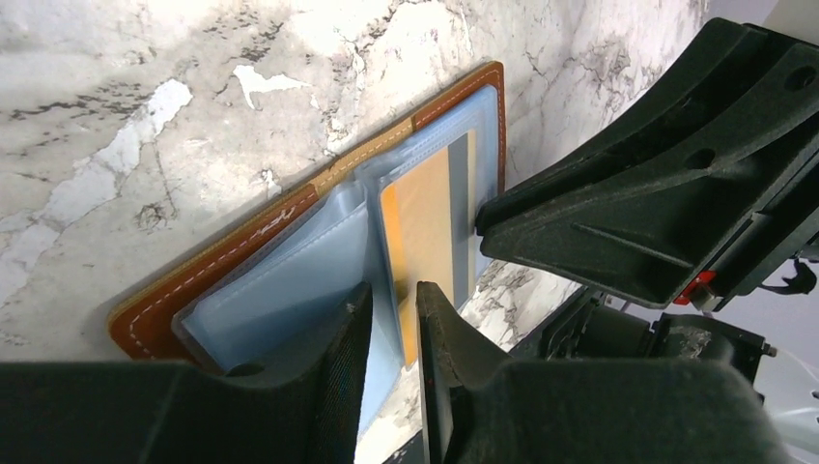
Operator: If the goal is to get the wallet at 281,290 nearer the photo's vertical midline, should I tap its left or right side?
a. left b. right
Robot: a. left
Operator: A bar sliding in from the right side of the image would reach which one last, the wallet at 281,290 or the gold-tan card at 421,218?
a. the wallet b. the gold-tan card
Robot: a. the wallet
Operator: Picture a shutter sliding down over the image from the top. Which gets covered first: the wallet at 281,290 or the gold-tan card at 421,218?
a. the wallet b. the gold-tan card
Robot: b. the gold-tan card
